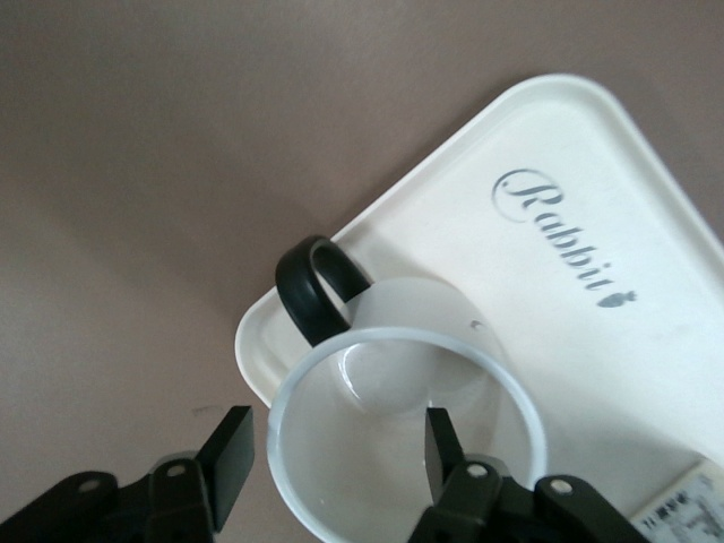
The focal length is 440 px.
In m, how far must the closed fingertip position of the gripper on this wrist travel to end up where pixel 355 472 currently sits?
0.040

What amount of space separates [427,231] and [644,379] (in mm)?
130

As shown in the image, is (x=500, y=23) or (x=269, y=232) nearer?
(x=500, y=23)

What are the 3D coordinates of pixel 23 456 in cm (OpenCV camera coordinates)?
(-22.1, 11.6, 28.1)

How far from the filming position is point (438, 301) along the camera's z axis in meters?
0.193

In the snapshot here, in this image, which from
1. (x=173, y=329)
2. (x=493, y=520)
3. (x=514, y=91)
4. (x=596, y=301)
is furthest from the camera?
(x=173, y=329)

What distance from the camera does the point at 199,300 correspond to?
239mm

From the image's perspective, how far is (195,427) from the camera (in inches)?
10.20

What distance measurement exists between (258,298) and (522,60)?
17.1 centimetres

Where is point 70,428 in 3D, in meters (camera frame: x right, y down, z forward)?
(-0.184, 0.095, 0.271)

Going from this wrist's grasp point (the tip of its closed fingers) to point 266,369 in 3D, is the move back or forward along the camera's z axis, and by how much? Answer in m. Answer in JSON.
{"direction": "forward", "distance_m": 0.073}

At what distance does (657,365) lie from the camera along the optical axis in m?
0.212

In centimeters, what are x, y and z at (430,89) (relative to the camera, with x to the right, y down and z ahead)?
(3.0, -8.5, 19.9)

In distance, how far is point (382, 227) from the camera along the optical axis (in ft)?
0.697

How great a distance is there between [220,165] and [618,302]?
0.674 ft

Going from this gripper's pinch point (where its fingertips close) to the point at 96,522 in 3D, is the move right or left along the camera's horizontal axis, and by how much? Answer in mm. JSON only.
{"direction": "left", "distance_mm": 51}

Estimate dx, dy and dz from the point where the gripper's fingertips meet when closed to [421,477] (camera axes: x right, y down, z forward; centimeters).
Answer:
(3.6, 3.2, 4.0)

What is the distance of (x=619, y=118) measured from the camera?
18.7 cm

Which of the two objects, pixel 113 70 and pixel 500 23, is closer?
pixel 500 23

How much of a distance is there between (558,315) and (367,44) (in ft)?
0.511

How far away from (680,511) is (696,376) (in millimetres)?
66

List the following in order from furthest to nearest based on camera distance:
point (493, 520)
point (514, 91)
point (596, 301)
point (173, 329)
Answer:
point (173, 329) > point (596, 301) > point (514, 91) > point (493, 520)

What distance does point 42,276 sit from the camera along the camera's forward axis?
248 mm

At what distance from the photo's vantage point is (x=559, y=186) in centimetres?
19.8

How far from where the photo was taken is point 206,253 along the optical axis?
23.2 centimetres

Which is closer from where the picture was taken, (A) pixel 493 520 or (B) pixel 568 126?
(A) pixel 493 520

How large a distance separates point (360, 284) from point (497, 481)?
11.1 centimetres
